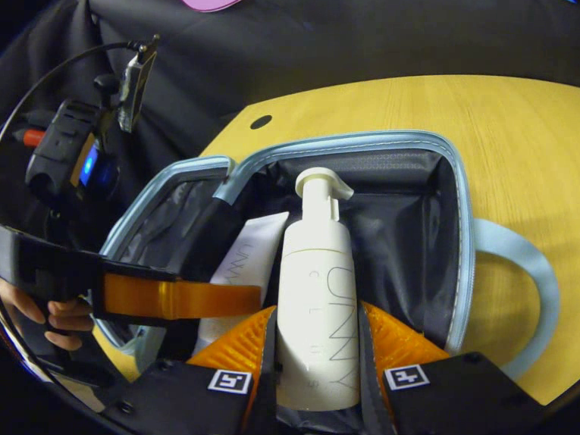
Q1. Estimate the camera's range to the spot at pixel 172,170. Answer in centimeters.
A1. roughly 38.1 cm

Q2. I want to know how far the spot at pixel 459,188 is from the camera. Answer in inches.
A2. roughly 5.1 in

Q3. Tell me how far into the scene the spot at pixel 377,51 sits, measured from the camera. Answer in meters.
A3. roughly 0.400 m

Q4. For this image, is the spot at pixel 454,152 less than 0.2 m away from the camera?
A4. yes

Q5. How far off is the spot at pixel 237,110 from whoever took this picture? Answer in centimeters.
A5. roughly 68.6 cm

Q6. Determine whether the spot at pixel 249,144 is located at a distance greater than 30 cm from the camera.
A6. yes

